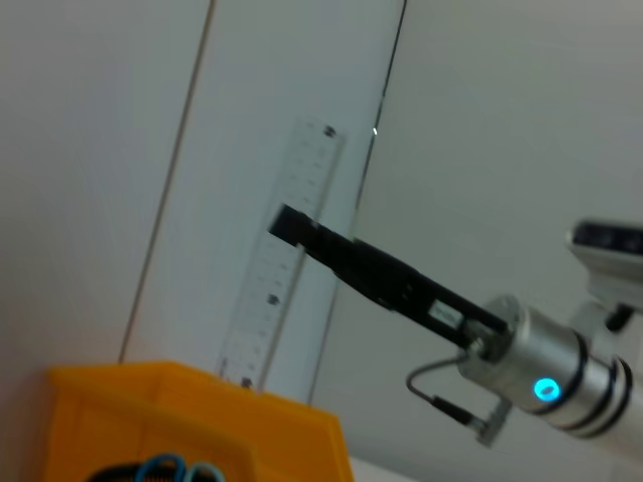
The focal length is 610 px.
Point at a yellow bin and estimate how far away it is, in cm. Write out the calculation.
Position in the image: (122, 414)
Opposite edges: (52, 422), (338, 422)
Apparent size = 338 - 52 = 286 px
Real size ≈ 22.1 cm
Depth = focal length × real size / apparent size = 610 × 22.1 / 286 = 47.1 cm
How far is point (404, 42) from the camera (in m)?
0.883
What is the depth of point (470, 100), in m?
0.839
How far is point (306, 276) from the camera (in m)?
0.808
